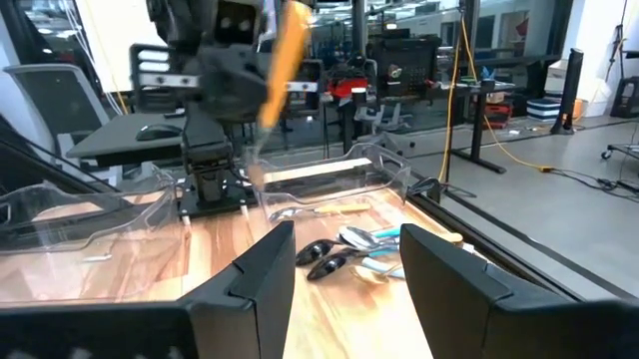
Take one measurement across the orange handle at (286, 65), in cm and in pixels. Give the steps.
Physical size: about 1.9 cm
Edges: (271, 62), (296, 68)
Size in pixels = sqrt((296 - 271)^2 + (68 - 62)^2) = 26 px
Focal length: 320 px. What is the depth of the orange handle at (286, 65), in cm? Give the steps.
Distance = focal length * physical size / size in pixels = 320 * 1.9 / 26 = 23.4 cm
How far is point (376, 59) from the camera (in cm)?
222.9
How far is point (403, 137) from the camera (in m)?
3.805
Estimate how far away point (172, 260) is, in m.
0.487
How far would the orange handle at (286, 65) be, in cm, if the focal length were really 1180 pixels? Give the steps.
Distance = focal length * physical size / size in pixels = 1180 * 1.9 / 26 = 86.2 cm
